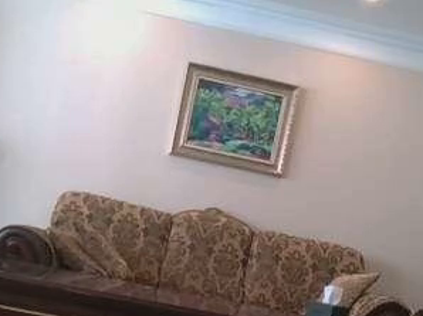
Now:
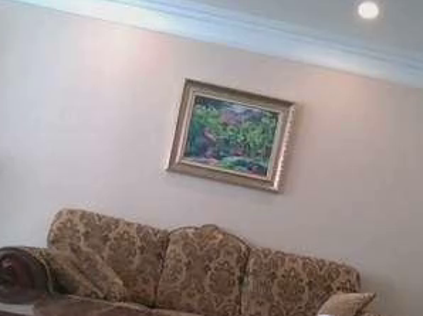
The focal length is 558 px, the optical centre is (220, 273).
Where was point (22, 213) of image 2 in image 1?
[25, 196]
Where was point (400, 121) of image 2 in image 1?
[404, 105]
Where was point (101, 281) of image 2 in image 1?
[105, 260]
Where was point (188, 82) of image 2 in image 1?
[191, 66]
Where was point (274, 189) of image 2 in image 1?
[278, 173]
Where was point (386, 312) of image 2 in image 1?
[391, 292]
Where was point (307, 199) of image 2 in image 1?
[310, 182]
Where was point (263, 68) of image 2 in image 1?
[266, 52]
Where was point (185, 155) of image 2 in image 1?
[188, 138]
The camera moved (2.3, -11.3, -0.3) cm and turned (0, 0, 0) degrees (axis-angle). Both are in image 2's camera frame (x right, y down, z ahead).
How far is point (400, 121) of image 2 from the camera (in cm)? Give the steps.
Match in image 1: (404, 105)
Lens distortion: small
Without the rotation = (404, 105) rotated by (0, 0, 0) degrees = (404, 105)
Disparity in y = 105 - 121 = -16 px
Pixels from centre = 105 - 273 = -168 px
Depth = (focal length * move down - pixels from centre * move ahead) / disparity = (558 * (-11.3) - (-168) * (-0.3)) / (-16) = (-6305.4 - 50.4) / (-16) = -6355.8 / (-16) = 397.2 cm
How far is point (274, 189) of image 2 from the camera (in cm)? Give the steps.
Match in image 1: (278, 173)
Lens distortion: small
Without the rotation = (278, 173) rotated by (0, 0, 0) degrees = (278, 173)
Disparity in y = 173 - 189 = -16 px
Pixels from centre = 173 - 273 = -100 px
Depth = (focal length * move down - pixels from centre * move ahead) / disparity = (558 * (-11.3) - (-100) * (-0.3)) / (-16) = (-6305.4 - 30) / (-16) = -6335.4 / (-16) = 396.0 cm
